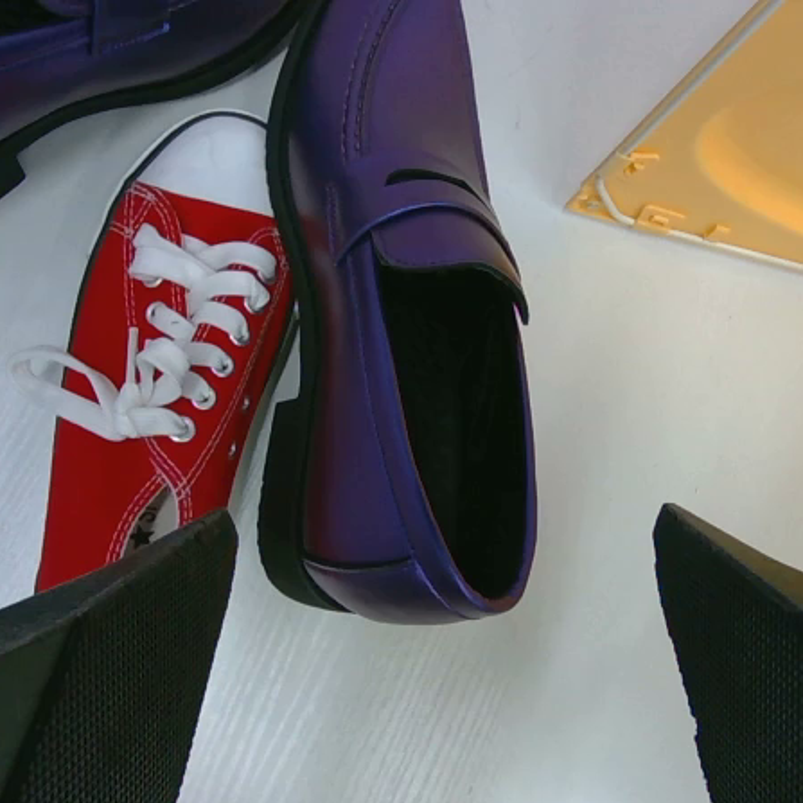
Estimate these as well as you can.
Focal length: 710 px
1. Which way, left or right in the camera view, would the dark purple loafer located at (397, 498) need to slide to close the horizontal gap with the red sneaker?
(1) right (2) left
2
2. Sweeping sideways from the photo's centre, which direction gets you to the red sneaker before you hit the edge, right or left?
(1) right (2) left
2
